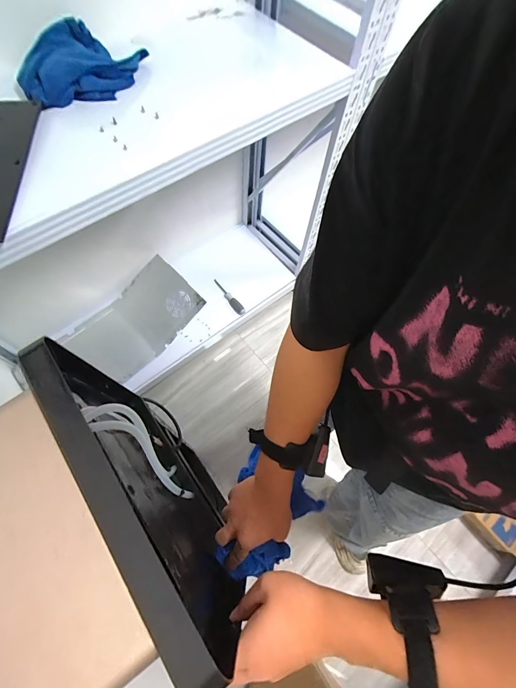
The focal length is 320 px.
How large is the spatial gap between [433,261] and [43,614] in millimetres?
364

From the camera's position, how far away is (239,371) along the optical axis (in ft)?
4.559

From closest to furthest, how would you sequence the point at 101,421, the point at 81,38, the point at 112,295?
the point at 101,421
the point at 81,38
the point at 112,295

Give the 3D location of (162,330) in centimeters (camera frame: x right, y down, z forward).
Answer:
(-38.0, -5.3, 126.8)

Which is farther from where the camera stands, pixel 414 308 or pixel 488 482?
pixel 488 482

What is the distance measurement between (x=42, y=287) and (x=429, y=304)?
120.5 centimetres

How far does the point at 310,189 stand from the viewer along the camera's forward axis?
146.2 centimetres

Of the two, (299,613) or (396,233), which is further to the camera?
(299,613)

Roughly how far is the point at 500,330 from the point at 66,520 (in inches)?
13.34

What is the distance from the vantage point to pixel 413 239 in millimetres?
214

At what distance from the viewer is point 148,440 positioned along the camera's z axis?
414mm

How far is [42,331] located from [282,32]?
123.0 cm

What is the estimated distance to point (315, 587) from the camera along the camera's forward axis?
303 mm

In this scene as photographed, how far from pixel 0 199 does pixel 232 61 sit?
2.317 ft

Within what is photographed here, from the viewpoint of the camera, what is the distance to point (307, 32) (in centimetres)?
96.8

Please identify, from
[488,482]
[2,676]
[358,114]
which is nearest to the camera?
[2,676]

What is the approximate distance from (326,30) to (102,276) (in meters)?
1.106

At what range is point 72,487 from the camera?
0.261 m

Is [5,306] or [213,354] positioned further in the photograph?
[213,354]

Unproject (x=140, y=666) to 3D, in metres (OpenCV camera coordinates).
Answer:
(-0.082, 0.225, 0.223)

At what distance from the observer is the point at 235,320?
52.84 inches

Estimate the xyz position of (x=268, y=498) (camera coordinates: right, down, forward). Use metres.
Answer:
(0.014, 0.198, 0.409)

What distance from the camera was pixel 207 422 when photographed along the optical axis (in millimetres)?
1278
